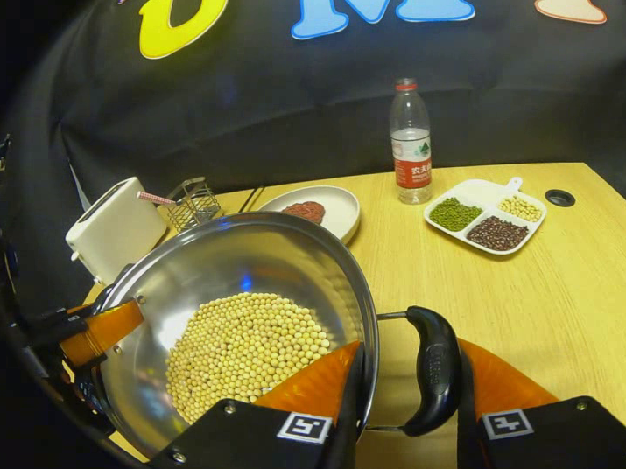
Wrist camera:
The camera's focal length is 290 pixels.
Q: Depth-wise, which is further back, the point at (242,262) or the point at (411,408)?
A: The point at (242,262).
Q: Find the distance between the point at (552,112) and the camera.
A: 346 millimetres.
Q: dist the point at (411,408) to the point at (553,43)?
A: 678 millimetres.
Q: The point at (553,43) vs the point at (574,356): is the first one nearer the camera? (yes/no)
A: No.
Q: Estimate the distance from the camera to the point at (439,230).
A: 371 millimetres.
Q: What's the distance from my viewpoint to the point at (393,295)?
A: 310 millimetres.
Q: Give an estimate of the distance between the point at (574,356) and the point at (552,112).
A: 504 millimetres.
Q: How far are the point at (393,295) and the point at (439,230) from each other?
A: 138 millimetres.
